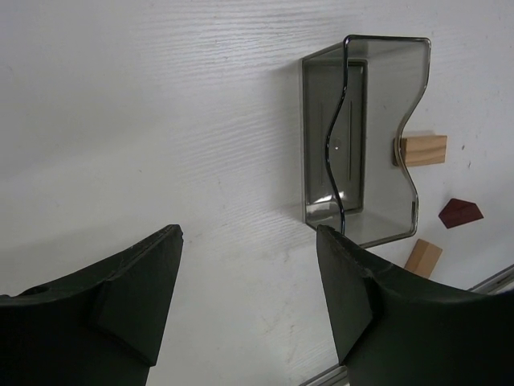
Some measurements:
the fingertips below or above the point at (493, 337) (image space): above
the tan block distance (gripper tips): 26.1 cm
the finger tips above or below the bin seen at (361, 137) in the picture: below
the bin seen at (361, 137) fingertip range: 20.4 cm
